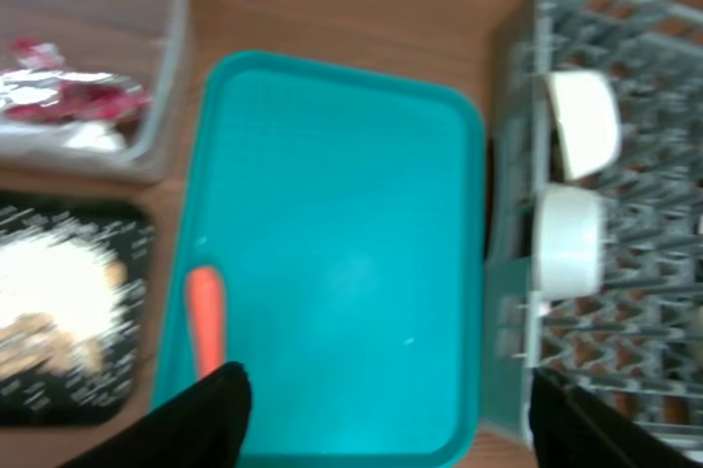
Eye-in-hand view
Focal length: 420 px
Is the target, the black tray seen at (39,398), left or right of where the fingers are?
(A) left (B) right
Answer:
A
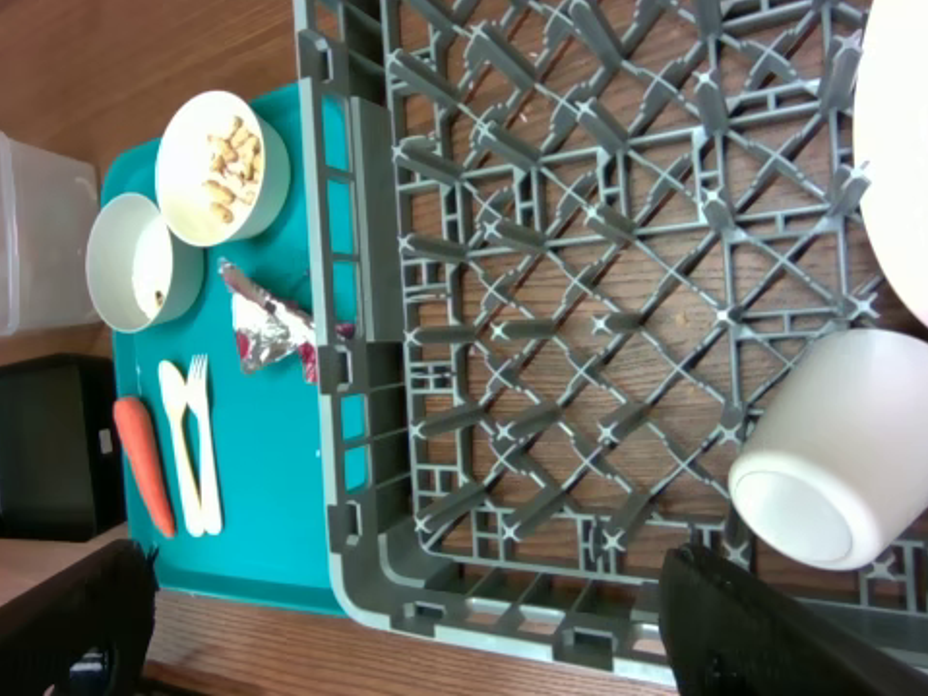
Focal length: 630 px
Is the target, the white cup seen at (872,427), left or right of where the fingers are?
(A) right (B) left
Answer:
A
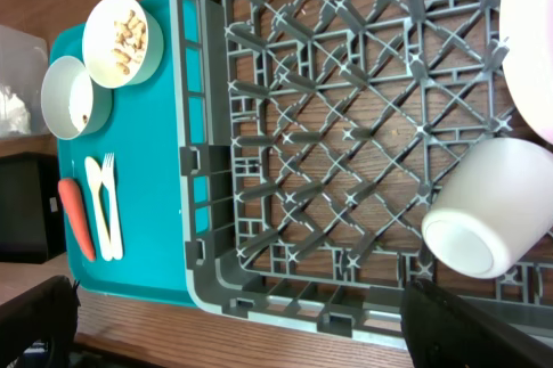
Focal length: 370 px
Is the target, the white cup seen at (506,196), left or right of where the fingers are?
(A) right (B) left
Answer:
A
